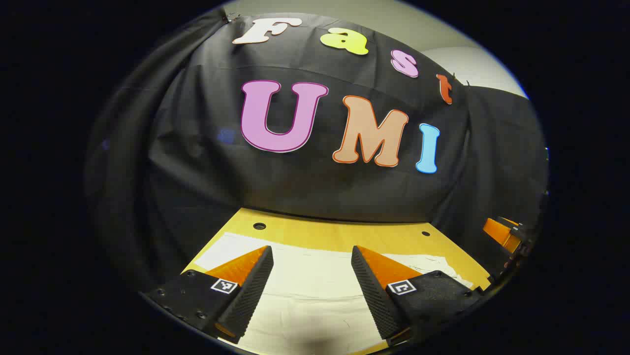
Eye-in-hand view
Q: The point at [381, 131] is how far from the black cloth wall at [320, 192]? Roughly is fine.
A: 35 centimeters or so.
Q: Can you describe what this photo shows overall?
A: A round fisheye view looks past two black and orange gripper fingers towards a light wooden table with a white covering on it. Behind the table hangs a dark cloth with large colorful letters spelling "Fast UMI".
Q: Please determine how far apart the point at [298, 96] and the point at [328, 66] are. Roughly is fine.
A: It comes to 17 centimeters.
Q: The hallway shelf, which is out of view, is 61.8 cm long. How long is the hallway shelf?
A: 61.8 cm
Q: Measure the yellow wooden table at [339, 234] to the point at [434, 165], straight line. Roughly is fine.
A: About 55 centimeters.
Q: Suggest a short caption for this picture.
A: Gripper facing a "Fast UMI" backdrop
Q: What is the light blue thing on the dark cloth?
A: A letter I
